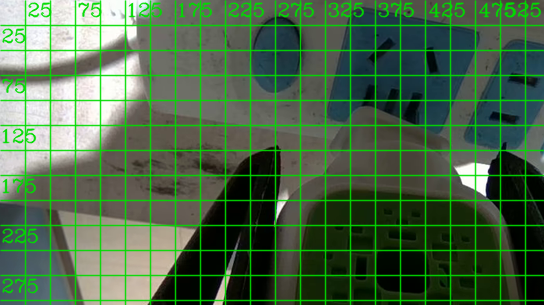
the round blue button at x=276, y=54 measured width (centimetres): 1.4
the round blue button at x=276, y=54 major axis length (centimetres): 2.1
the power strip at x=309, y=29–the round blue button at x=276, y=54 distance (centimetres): 1.1
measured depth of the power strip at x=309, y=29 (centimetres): 13.7
